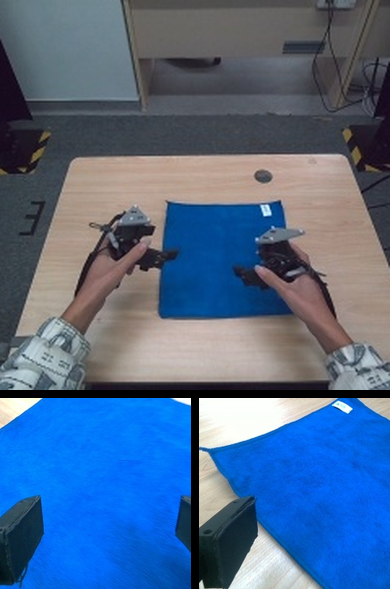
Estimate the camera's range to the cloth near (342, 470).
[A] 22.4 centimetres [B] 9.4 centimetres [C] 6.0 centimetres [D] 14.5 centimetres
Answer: A
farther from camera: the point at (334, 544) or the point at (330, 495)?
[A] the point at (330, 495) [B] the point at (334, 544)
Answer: A
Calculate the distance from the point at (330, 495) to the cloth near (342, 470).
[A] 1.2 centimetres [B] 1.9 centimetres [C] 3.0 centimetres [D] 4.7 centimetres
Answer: D
